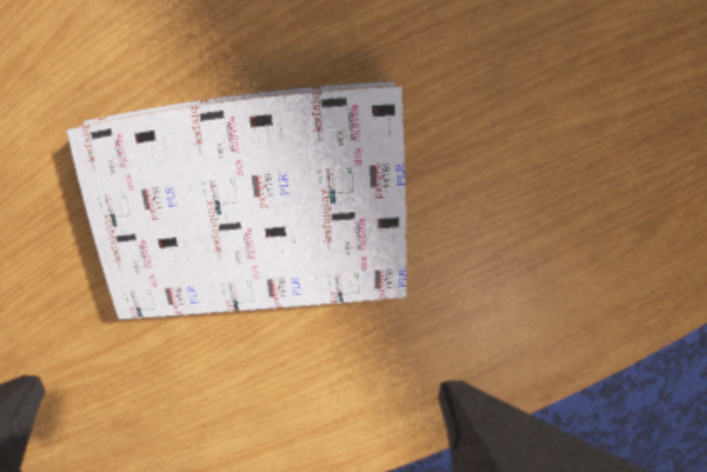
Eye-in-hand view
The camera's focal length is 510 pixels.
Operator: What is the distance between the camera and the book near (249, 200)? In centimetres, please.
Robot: Roughly 30.3 centimetres
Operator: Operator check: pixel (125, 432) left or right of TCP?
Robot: Left
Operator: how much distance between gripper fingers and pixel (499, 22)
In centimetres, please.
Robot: Roughly 27.9 centimetres
